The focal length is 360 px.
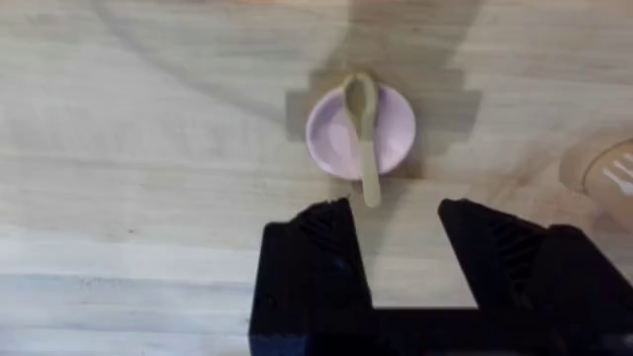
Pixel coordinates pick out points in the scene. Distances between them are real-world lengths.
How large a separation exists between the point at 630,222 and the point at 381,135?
0.616ft

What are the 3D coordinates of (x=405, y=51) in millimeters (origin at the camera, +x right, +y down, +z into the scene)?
(61, -87, 240)

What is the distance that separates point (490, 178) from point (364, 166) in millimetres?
112

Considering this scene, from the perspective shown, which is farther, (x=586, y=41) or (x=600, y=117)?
(x=600, y=117)

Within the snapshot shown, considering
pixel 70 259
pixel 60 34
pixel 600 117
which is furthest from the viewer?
pixel 70 259

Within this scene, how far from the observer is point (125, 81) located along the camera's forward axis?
24.8cm

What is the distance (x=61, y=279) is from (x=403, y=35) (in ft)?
1.251

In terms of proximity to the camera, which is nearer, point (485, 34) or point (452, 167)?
point (485, 34)

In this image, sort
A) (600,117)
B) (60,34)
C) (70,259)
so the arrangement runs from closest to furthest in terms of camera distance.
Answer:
(60,34) < (600,117) < (70,259)

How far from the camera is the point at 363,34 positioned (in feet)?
0.766

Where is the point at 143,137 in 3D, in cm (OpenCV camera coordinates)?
(-12.8, -3.3, 27.2)

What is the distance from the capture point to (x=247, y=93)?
25.4cm

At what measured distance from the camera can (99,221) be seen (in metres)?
0.315

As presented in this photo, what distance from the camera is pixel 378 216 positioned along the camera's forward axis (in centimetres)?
31.8

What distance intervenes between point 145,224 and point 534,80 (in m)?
0.329

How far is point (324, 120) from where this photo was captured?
258 mm

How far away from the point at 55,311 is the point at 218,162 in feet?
0.880

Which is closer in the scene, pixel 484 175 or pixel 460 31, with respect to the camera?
pixel 460 31

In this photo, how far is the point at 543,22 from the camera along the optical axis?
0.231 meters

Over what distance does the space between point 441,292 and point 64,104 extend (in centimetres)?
37.3

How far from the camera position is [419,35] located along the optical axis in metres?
0.235

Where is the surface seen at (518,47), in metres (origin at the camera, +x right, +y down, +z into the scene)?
(0.137, -0.089, 0.240)

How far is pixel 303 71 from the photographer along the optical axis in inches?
9.70
